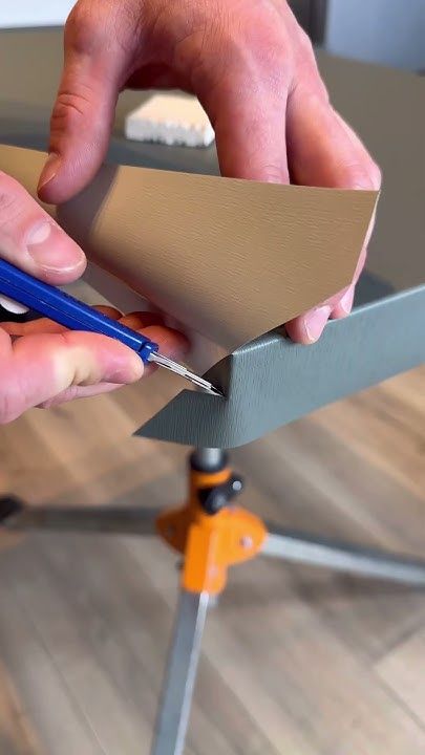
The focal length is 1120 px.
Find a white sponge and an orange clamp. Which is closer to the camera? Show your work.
White sponge: at (170, 122), depth ~ 97.6 cm
Orange clamp: at (210, 536), depth ~ 120.0 cm
Comparison: 97.6 < 120.0
Closer: white sponge
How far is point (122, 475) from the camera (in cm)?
159.8
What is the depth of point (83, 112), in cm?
81.1
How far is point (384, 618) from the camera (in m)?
1.35
